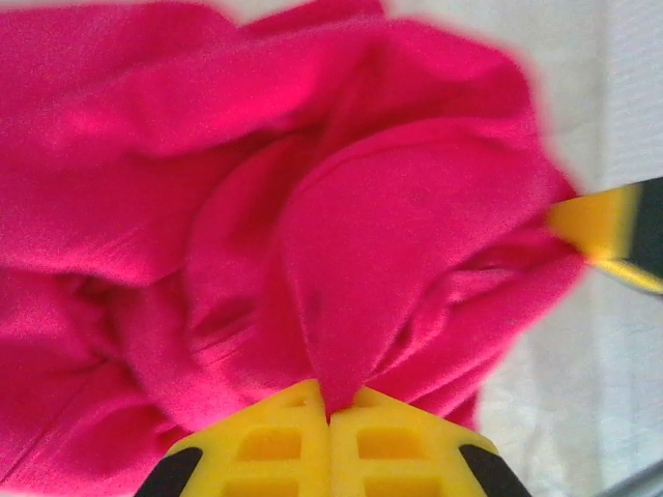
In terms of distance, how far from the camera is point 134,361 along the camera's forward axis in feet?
0.517

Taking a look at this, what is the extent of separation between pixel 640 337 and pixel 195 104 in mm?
559

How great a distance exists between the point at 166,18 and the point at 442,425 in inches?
6.68

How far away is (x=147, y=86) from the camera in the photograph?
0.426 feet

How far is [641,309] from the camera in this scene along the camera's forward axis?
1.556 feet

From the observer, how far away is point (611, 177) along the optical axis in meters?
0.401

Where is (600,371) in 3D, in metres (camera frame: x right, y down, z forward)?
(0.294, 0.130, 0.431)

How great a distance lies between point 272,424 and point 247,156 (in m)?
0.113

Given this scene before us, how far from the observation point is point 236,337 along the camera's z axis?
15.6 centimetres

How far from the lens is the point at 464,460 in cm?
5.9

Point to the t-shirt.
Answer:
(343,311)

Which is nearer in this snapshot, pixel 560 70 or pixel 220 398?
pixel 220 398

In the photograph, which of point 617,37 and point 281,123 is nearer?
point 281,123

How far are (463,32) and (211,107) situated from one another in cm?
25.1

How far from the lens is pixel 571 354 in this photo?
0.399 metres

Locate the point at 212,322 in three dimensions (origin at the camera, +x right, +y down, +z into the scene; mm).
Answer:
(-43, 28, 156)

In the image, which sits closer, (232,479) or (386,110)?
(232,479)

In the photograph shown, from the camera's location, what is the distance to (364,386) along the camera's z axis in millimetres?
85
